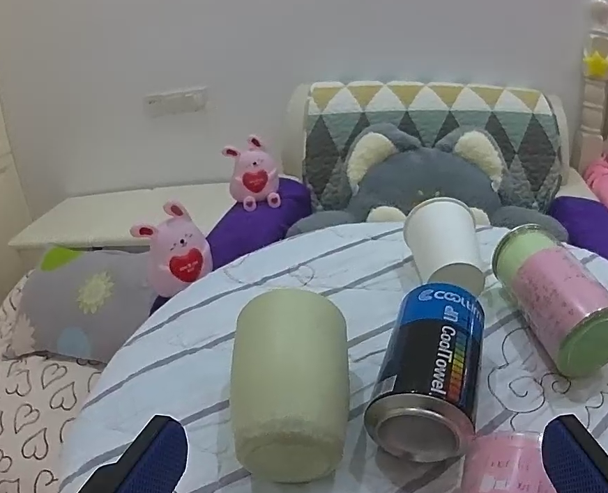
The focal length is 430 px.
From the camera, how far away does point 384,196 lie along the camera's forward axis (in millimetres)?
926

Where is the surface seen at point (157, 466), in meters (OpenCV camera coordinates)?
(-0.038, 0.052, 0.091)

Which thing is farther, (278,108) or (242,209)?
(278,108)

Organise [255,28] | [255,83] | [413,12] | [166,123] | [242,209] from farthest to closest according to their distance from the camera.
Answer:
[166,123] > [255,83] > [255,28] > [413,12] > [242,209]

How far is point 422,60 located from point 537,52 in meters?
0.332

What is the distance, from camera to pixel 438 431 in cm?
20.5

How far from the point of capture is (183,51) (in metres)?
1.247

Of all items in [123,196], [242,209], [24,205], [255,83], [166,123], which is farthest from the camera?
[24,205]

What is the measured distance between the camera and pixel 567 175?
0.955 metres

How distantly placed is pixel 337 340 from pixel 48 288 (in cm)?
109.6

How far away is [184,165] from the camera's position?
4.790ft

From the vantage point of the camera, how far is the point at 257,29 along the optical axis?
1.161 metres

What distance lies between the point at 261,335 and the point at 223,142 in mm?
1220

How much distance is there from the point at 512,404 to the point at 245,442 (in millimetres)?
178

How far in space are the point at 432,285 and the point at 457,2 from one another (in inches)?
40.69

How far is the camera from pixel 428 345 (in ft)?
0.774

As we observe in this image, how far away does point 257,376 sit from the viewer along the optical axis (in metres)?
0.230

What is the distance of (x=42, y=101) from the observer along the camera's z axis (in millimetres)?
1449

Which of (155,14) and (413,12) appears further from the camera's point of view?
(155,14)

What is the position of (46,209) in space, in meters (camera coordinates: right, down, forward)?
(-1.199, -0.199, 1.732)

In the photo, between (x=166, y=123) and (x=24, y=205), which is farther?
(x=24, y=205)

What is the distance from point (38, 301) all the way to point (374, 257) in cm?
104.1

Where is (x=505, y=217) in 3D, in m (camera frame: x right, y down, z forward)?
(0.427, -0.070, 0.848)
